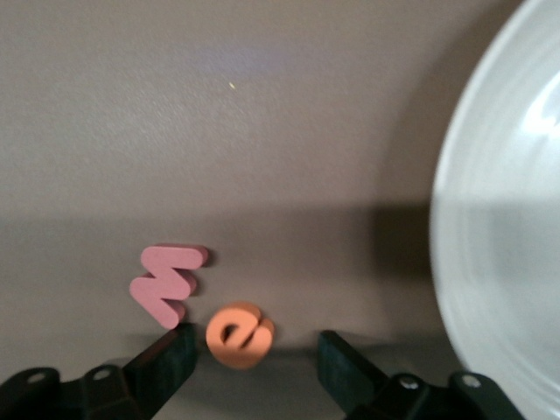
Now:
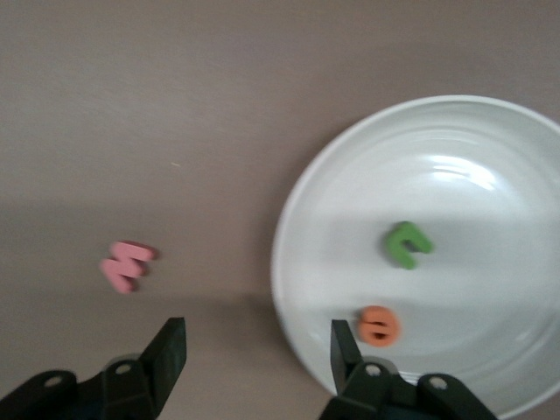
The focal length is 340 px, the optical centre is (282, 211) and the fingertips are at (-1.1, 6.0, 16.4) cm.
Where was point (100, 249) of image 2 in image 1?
[127, 264]
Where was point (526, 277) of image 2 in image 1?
out of view
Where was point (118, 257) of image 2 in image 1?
[155, 272]
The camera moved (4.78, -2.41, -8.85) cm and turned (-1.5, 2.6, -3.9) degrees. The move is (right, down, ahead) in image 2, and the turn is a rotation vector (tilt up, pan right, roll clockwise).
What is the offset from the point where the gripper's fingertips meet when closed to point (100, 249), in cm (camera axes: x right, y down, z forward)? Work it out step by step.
Same point in image 1: (127, 264)
Lens distortion: small
Without the rotation = (127, 264) rotated by (1.5, -2.6, 3.9) degrees = (105, 245)
Disparity in x = 105 - 100 = 5 px, too small to triangulate
Depth by eye ≈ 22.8 cm
Right of the camera = (x - centre x) · depth / focal length = (100 - 282) · 22.8 / 340 = -12.2 cm
Down from the camera = (y - centre y) · depth / focal length = (249 - 211) · 22.8 / 340 = 2.5 cm
From the fingertips = (right, down, depth) - fingertips = (-12.2, 2.5, 22.8) - (-1.1, 6.0, 16.4) = (-11.1, -3.5, 6.4) cm
Would the fingertips close on that exact spot? no
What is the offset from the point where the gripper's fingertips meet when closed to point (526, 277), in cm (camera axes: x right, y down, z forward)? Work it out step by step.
Same point in image 1: out of view, so can't triangulate
Depth by eye ≈ 21.1 cm
Right of the camera ≈ 15.4 cm
Down from the camera ≈ 4.2 cm
From the fingertips = (right, down, depth) - fingertips = (15.4, 4.2, 21.1) - (-1.1, 6.0, 16.4) = (16.5, -1.8, 4.7) cm
Would the fingertips close on that exact spot? no
